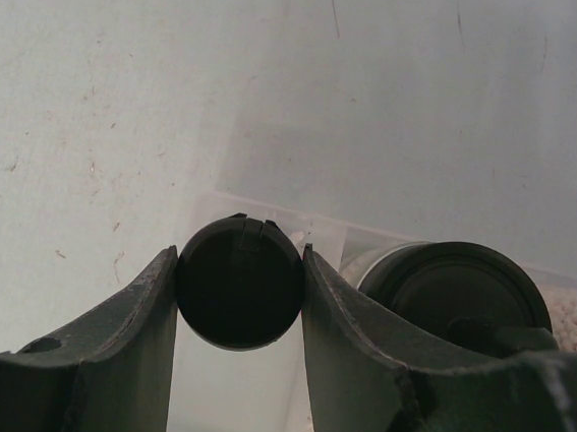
Prompt: From where the camera sits, does the spot at (123, 202) lie nearer than the spot at (451, 356)?
Response: no

Prompt: What's the depth to the spot at (545, 207)?
Response: roughly 28 centimeters

Prompt: Along the viewing direction, how far away is the spot at (377, 248)?
Response: roughly 27 centimeters

Prompt: From the camera, how far is the spot at (476, 99)?
Response: roughly 28 centimeters

Prompt: How far is the spot at (545, 66) from where the picture was taken?
Response: roughly 29 centimeters

Prompt: Say the depth of the spot at (471, 134).
Response: roughly 28 centimeters

